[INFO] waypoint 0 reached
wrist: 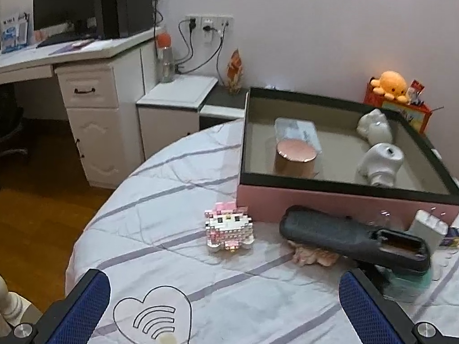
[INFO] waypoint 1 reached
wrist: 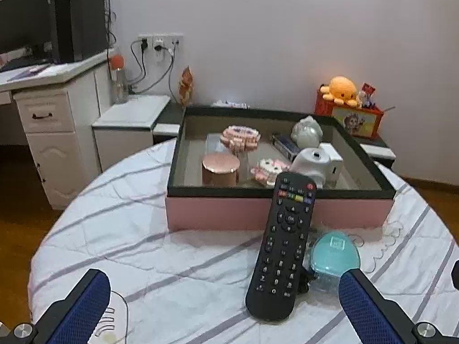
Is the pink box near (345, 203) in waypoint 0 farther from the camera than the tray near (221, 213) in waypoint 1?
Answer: no
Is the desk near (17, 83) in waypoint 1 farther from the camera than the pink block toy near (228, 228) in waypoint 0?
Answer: yes
